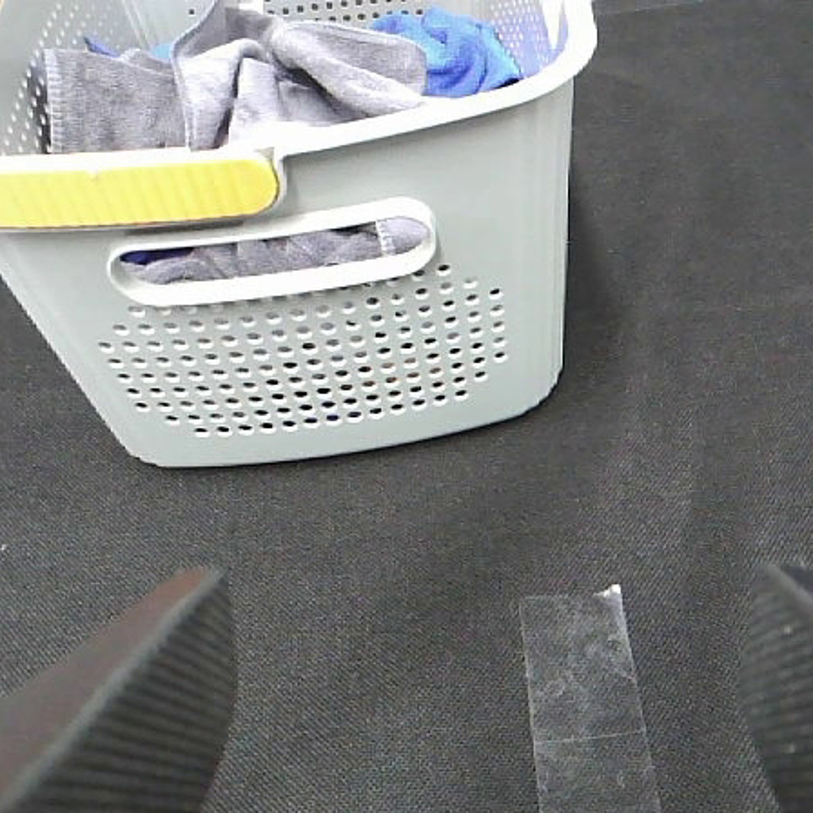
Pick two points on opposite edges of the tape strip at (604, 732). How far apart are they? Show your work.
Actual size ≈ 4.4 cm
Edge pixels: (531, 741), (645, 727)
Apparent size = √((645 − 531)² + (741 − 727)²) = 115 px
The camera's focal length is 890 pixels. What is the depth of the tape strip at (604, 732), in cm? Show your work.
Depth = focal length × actual size ÷ apparent size = 890 × 4.4 ÷ 115 = 34.1 cm
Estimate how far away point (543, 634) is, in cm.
37.6
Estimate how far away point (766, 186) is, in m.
0.55
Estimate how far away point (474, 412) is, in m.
0.43
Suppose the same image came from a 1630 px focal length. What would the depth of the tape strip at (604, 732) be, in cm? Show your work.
Depth = focal length × actual size ÷ apparent size = 1630 × 4.4 ÷ 115 = 62.4 cm
